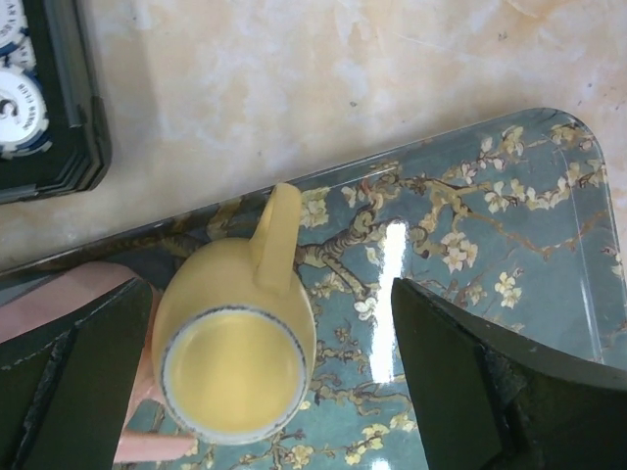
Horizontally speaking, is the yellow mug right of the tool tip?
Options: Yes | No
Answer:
No
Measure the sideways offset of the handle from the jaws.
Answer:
right by 0.1 inches
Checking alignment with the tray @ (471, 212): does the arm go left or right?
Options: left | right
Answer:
right
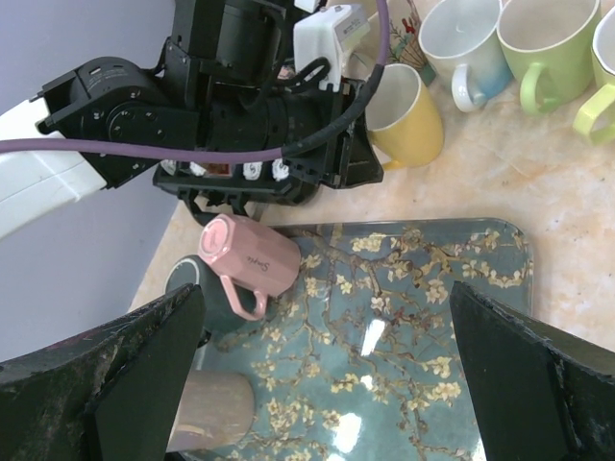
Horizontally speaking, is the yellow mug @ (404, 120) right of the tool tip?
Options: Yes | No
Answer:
Yes
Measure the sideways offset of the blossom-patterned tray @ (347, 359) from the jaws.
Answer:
right by 0.6 inches
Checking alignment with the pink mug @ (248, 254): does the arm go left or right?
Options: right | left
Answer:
left
